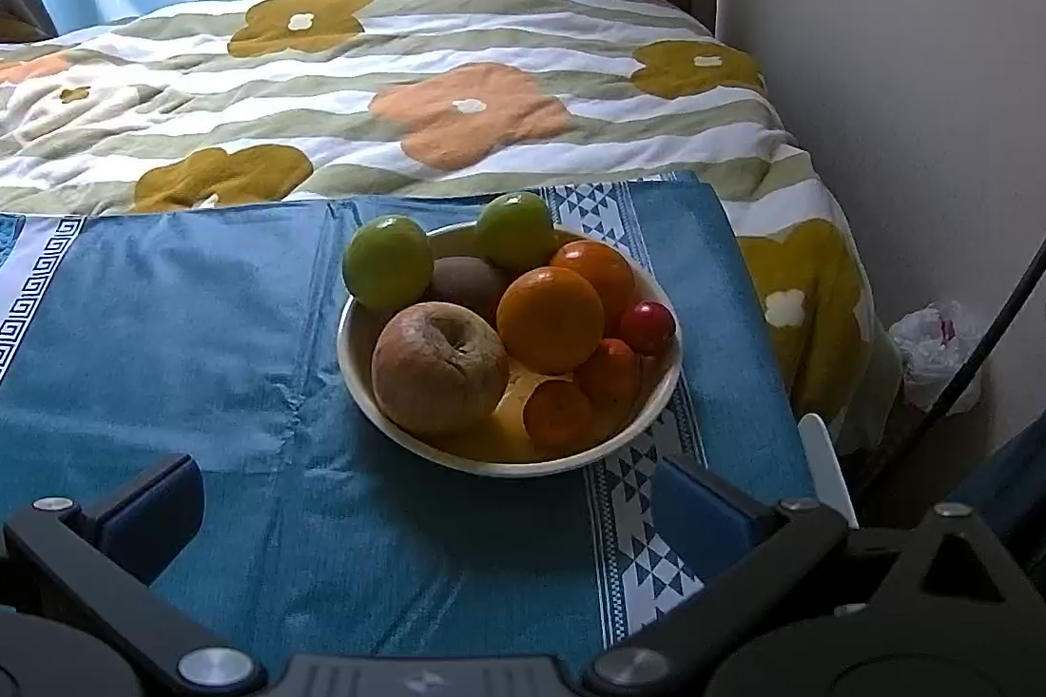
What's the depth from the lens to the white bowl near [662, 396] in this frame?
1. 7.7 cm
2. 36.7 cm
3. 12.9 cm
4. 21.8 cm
2
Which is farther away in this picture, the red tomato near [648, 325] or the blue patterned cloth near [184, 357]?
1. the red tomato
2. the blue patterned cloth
2
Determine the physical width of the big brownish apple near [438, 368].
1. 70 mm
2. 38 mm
1
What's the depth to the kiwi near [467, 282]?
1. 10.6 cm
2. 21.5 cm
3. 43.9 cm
3
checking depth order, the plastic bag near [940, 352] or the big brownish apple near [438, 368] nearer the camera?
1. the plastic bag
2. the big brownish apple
2
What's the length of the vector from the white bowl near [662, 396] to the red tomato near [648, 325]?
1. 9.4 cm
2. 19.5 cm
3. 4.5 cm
3
